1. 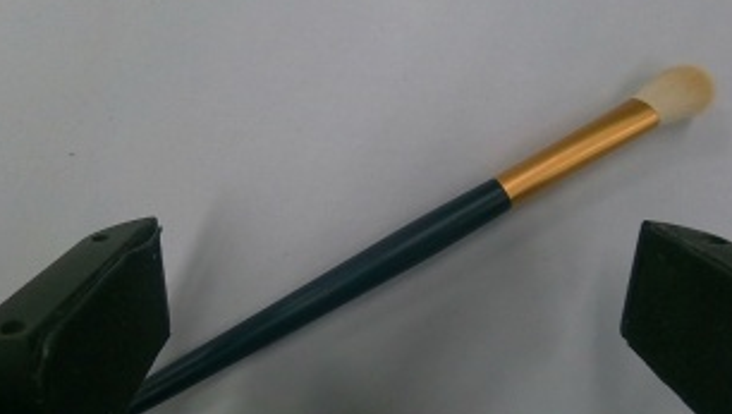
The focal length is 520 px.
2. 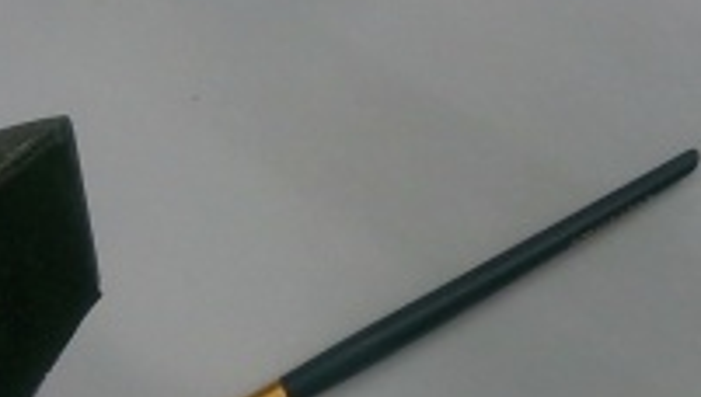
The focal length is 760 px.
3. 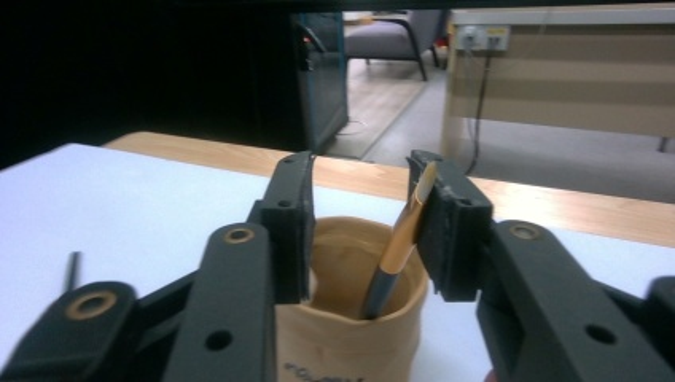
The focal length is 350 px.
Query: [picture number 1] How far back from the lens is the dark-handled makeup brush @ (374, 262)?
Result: I'd say 10.7 centimeters.
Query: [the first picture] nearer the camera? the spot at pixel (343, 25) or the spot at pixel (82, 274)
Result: Going with the spot at pixel (82, 274).
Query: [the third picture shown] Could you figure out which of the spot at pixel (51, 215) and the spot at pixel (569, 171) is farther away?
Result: I'd go with the spot at pixel (569, 171).
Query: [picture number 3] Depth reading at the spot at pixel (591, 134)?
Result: Its depth is about 202.1 centimeters.
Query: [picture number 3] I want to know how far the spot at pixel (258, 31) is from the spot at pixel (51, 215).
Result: It's about 109.4 centimeters.
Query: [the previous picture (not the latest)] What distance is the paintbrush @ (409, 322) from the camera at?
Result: Around 17.1 centimeters.
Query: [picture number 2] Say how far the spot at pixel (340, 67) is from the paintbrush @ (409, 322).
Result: Around 6.6 centimeters.
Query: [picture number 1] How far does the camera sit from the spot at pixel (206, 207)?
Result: Roughly 11.4 centimeters from the viewpoint.
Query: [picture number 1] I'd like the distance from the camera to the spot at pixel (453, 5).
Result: Looks like 11.9 centimeters.
